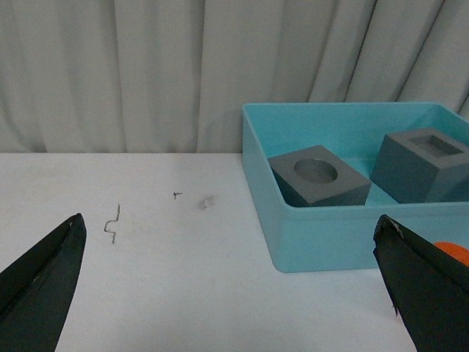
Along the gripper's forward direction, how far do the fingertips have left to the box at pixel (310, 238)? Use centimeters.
18.9 centimeters
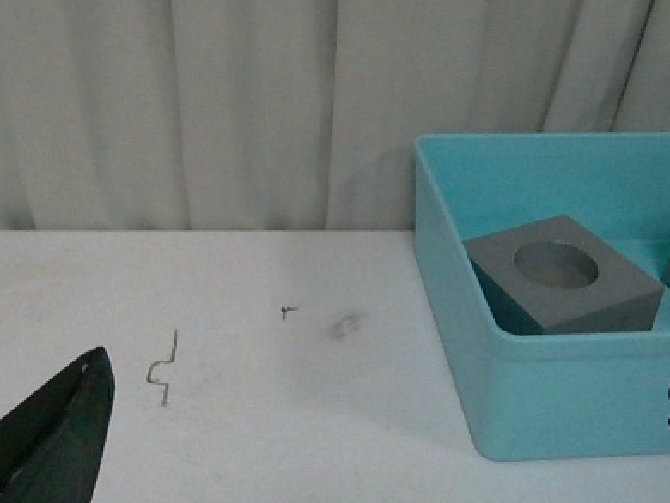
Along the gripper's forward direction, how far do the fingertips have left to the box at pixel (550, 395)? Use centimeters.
18.9 centimeters
